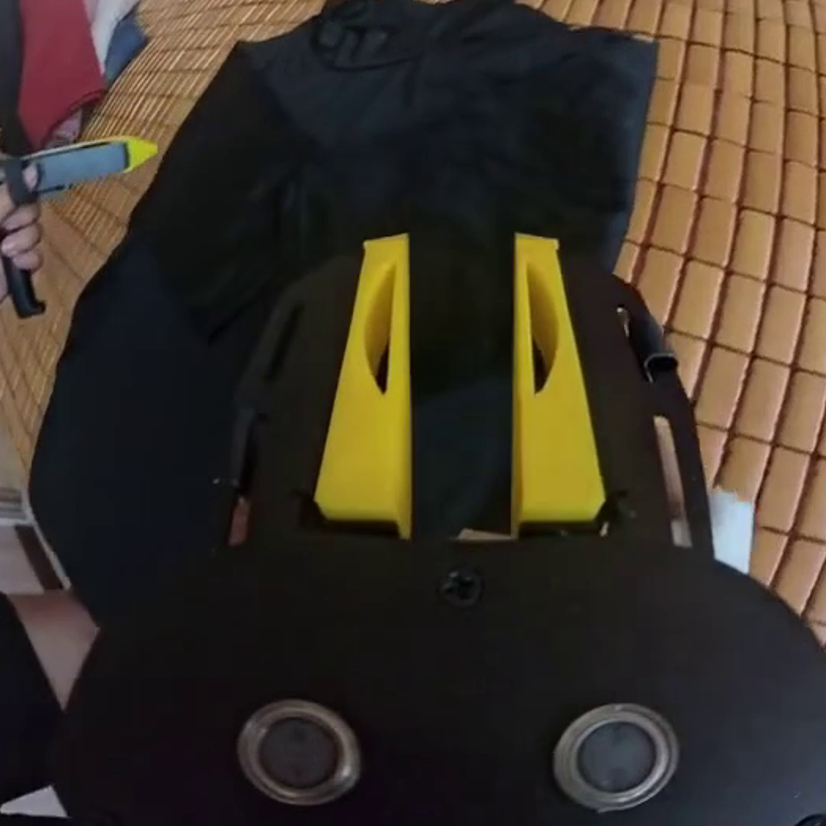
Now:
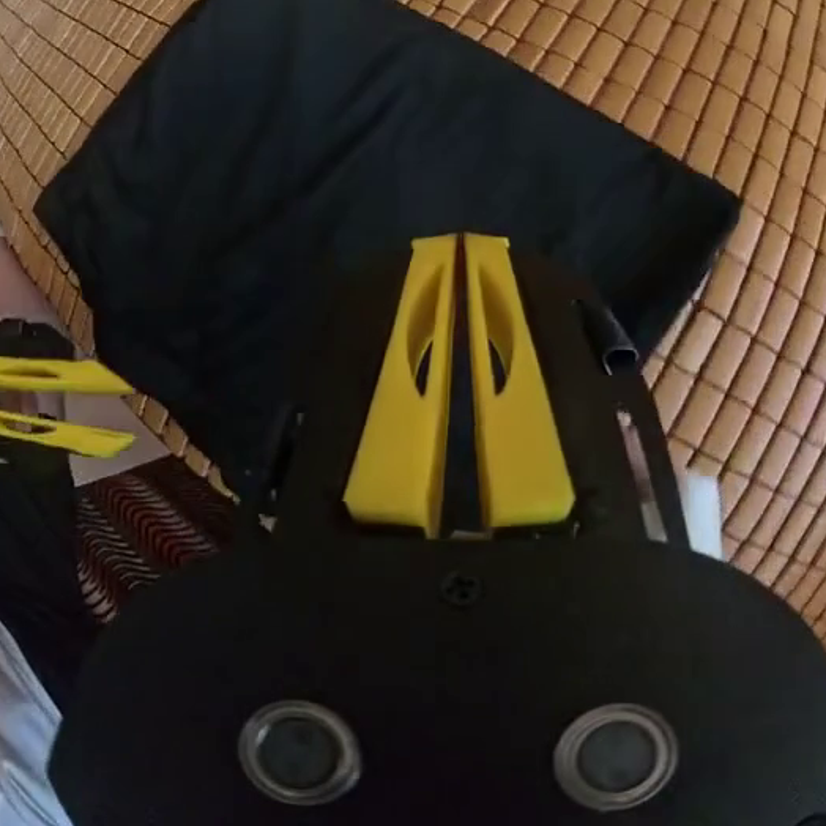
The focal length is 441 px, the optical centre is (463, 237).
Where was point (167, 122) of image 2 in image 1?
[95, 391]
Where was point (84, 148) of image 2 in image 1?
[51, 403]
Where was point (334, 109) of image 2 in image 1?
[194, 392]
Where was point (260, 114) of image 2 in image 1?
[148, 393]
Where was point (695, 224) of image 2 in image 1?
hidden
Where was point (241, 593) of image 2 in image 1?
on the gripper
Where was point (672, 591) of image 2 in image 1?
on the gripper
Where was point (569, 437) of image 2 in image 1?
on the gripper
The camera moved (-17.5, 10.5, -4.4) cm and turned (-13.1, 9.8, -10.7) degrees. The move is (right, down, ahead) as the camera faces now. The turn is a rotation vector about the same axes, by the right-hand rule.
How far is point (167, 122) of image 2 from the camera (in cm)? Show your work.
Match in image 1: (95, 391)
Lens distortion: too large to triangulate
Estimated depth ≈ 32.5 cm
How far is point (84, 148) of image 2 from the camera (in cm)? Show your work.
Match in image 1: (51, 403)
Lens distortion: too large to triangulate
Estimated depth ≈ 33.2 cm
